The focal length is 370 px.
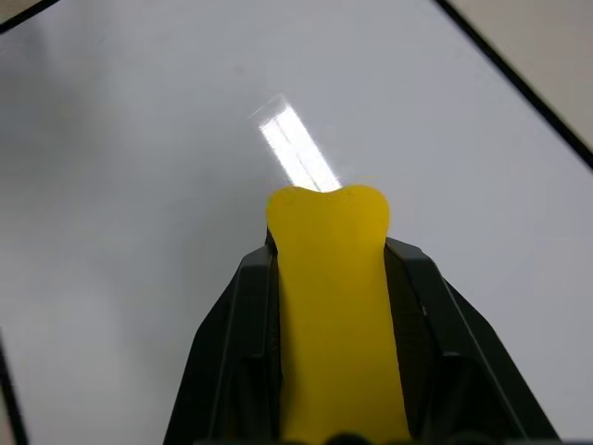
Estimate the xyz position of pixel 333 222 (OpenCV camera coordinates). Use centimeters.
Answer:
(1.1, 0.0, 9.5)

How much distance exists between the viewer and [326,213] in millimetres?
96

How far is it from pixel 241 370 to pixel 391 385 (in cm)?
3.5

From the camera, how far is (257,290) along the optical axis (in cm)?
7.4

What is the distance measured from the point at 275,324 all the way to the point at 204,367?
0.058ft

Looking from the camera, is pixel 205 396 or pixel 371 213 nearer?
pixel 205 396

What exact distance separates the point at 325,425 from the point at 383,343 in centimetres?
2.1

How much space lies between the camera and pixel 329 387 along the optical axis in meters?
0.076

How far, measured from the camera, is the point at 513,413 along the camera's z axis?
0.177 ft

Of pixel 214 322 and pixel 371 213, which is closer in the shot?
pixel 214 322

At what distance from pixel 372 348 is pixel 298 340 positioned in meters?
0.016

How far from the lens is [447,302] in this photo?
2.70 inches

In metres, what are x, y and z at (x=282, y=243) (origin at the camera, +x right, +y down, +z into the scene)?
(-0.002, 0.005, 0.092)

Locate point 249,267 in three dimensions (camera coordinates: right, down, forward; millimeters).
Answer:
(-9, 10, 82)

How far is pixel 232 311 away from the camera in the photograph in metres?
0.068

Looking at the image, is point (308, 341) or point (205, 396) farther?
point (308, 341)

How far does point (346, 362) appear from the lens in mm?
78

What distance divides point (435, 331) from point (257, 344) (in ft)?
0.101

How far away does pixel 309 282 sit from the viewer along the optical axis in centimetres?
8.7

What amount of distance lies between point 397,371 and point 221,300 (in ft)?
0.132

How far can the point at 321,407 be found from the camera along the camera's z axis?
0.245 ft
